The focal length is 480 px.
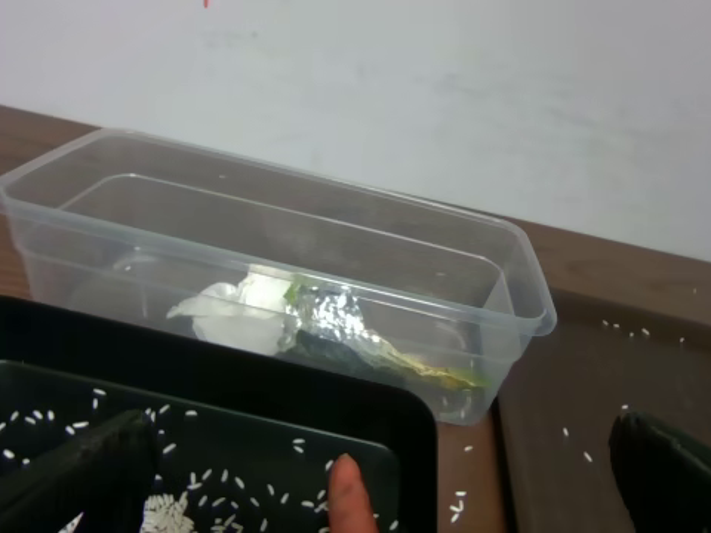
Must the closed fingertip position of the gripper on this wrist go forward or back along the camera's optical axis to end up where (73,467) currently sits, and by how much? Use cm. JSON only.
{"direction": "back", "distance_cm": 2.2}

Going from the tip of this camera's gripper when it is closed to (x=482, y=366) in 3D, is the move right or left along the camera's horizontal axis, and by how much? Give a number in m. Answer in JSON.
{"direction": "right", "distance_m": 0.069}

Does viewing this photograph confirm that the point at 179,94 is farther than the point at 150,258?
Yes

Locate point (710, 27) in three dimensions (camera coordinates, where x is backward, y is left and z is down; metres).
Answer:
(-0.487, -0.382, -0.258)

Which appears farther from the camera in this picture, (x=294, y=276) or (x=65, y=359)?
(x=65, y=359)

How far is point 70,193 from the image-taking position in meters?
0.324

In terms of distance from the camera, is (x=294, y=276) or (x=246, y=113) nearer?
(x=294, y=276)

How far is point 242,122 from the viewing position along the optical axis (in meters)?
0.586

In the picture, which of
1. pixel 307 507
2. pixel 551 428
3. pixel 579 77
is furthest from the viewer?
pixel 579 77

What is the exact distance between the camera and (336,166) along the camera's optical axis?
60.5 cm

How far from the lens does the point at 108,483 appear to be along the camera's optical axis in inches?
3.20

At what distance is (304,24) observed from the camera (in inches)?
20.61

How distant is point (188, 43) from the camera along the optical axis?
0.545 metres

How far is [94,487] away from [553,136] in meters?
0.591

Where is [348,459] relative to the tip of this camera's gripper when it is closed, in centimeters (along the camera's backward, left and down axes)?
(-16.4, 0.9, 7.0)

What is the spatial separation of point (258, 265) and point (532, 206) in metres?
0.460

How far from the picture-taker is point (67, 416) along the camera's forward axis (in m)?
0.265

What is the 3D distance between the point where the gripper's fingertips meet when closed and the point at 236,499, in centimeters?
18.1

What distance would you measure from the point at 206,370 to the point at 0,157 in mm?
381

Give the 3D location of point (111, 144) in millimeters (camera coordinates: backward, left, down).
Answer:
(-355, 174, -87)

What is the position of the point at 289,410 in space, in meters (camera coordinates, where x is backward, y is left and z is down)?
(-0.283, 0.038, 0.084)

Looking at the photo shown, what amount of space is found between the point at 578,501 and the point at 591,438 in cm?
5.6

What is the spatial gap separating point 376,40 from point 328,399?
1.346 ft

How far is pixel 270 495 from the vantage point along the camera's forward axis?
0.248 metres

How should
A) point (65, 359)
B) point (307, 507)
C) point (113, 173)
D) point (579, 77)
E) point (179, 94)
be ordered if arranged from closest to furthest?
point (307, 507) → point (65, 359) → point (113, 173) → point (579, 77) → point (179, 94)

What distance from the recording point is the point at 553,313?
0.878 ft

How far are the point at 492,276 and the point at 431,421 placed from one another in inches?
5.83
